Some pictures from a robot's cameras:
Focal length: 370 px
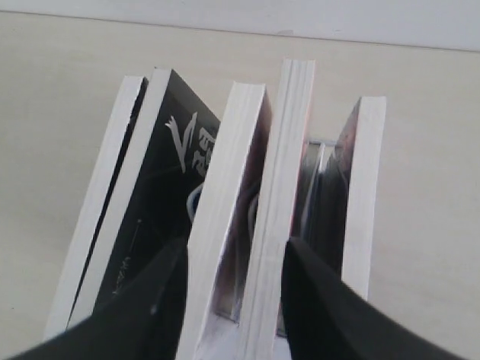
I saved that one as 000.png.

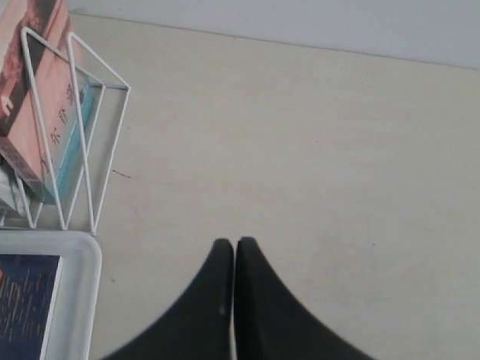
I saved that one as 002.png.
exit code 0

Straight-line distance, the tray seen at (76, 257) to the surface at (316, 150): 29.5 centimeters.
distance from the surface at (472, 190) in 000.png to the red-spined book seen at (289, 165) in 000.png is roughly 25.8 centimeters
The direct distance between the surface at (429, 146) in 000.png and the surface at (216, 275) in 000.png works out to 28.1 centimeters.
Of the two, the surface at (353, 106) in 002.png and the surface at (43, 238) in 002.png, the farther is the surface at (353, 106) in 002.png.
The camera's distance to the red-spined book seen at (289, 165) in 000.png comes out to 17.7 centimeters.
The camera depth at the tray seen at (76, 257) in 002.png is 38.1 centimeters.
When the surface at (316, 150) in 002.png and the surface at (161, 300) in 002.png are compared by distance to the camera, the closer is the surface at (161, 300) in 002.png.
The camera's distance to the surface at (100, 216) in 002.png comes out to 40.6 centimeters.
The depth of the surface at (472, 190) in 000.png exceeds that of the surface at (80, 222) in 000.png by 15.3 centimeters.
